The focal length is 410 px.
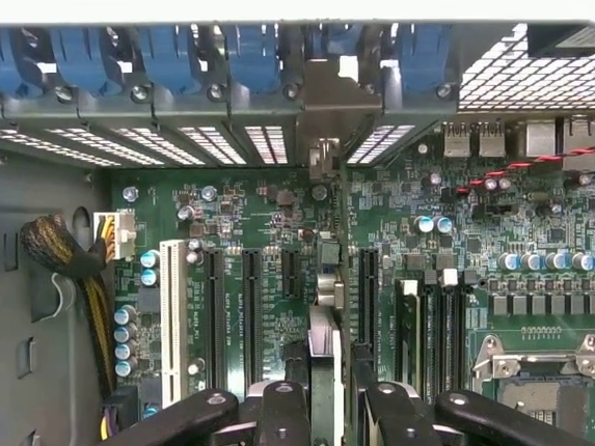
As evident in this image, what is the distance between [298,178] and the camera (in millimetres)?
219

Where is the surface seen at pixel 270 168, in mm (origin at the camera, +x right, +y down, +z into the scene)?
(-14, -29, 220)

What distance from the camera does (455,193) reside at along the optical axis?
0.675 feet

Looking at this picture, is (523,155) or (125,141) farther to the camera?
(523,155)

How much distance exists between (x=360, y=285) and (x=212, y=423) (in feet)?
0.443

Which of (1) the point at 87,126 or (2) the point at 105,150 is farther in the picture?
(2) the point at 105,150

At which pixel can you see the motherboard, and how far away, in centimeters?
(493,242), 21.8 centimeters

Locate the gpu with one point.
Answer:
(330, 283)

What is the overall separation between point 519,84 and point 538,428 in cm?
11.6

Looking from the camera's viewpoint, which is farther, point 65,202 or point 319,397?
point 65,202

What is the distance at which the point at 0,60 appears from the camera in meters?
0.097

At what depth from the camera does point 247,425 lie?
0.096 m

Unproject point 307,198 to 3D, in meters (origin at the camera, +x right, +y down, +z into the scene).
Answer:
(0.006, -0.013, 0.219)

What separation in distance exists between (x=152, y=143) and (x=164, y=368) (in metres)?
0.118

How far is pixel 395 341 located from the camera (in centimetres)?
21.8

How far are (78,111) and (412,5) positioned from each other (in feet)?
0.293

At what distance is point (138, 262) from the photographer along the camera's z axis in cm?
21.9

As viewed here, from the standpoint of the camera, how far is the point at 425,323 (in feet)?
0.701

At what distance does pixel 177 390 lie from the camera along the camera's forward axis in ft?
0.674
